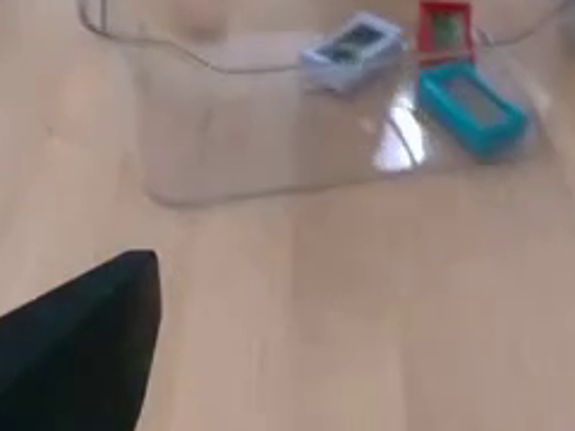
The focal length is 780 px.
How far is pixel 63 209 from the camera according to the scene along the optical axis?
15.94 inches

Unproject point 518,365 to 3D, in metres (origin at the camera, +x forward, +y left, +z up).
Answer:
(0.332, -0.099, -0.063)

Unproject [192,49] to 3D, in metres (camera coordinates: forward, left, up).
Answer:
(0.505, 0.061, 0.108)

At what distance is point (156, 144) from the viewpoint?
0.44 meters

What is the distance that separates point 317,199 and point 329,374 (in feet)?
0.34

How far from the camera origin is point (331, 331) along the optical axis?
0.35 meters

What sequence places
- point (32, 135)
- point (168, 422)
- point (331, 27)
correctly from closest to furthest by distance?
point (168, 422) → point (32, 135) → point (331, 27)

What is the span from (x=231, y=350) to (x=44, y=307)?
10.17 inches

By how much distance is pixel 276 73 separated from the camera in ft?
1.59

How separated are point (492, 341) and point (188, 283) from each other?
0.14 m

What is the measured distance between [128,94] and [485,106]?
21.1 cm

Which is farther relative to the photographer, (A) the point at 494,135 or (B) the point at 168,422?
(A) the point at 494,135

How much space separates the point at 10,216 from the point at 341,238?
166mm

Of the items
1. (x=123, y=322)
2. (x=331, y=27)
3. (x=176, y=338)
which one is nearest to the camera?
(x=123, y=322)

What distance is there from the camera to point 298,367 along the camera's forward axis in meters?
0.34

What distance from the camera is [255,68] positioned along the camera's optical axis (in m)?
0.49

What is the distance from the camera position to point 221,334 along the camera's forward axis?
1.143 ft

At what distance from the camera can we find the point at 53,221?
0.40m

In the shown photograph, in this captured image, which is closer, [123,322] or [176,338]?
[123,322]

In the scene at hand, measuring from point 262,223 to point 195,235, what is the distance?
3.3cm

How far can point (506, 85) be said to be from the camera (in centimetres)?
47.1

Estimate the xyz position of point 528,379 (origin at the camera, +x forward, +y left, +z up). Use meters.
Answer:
(0.327, -0.101, -0.069)

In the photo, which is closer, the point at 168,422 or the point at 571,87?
the point at 168,422
